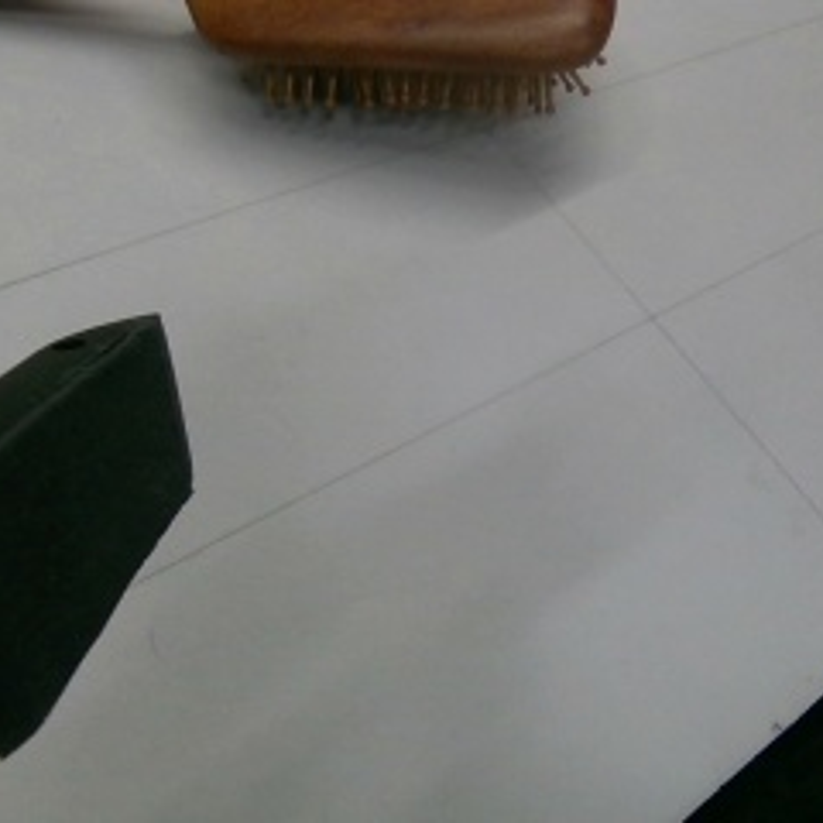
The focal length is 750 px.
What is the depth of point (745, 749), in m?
0.17
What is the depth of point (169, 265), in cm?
20.9
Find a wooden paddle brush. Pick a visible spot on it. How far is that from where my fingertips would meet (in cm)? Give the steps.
Where the fingertips would meet: pixel (530, 379), depth ≈ 10.8 cm
Wooden paddle brush: pixel (409, 56), depth ≈ 21.4 cm
Ahead = object depth - fingertip depth = 21.4 - 10.8 = 10.6 cm
Right of the fingertips ≈ -3.0 cm
Down from the fingertips ≈ -9.8 cm
Distance = √(ahead² + right² + down²) = √(10.6² + (-3.0)² + (-9.8)²) = 14.7 cm
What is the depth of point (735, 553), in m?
0.20
